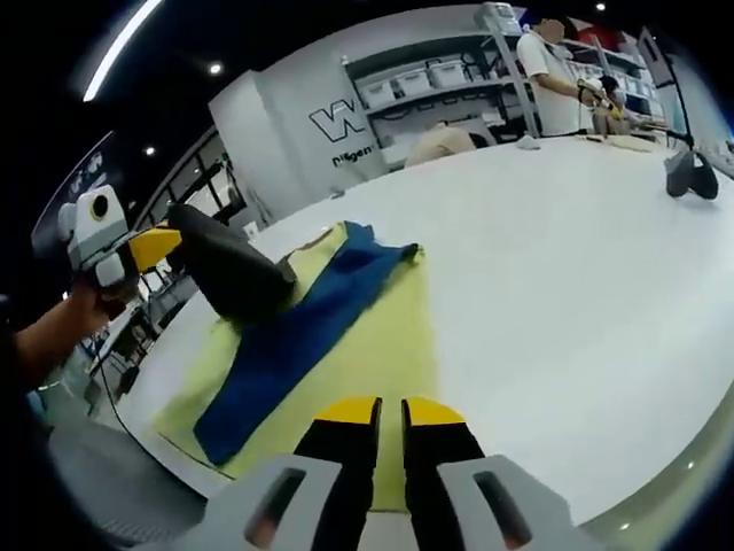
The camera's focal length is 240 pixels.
### At what distance from the camera does the point at (523, 323) appear?
A) 33.0 cm B) 15.3 cm
B)

### The point at (468, 253) nearer to the lens than the point at (303, 403)?
A) Yes B) No
B)

### I need to know: is the point at (205, 209) over 700 cm from the camera?
A) Yes B) No
B)

### I need the actual distance from the point at (468, 253) to the point at (303, 403), not the on-screen one.
A) 10.6 cm B) 46.9 cm C) 22.4 cm
C)

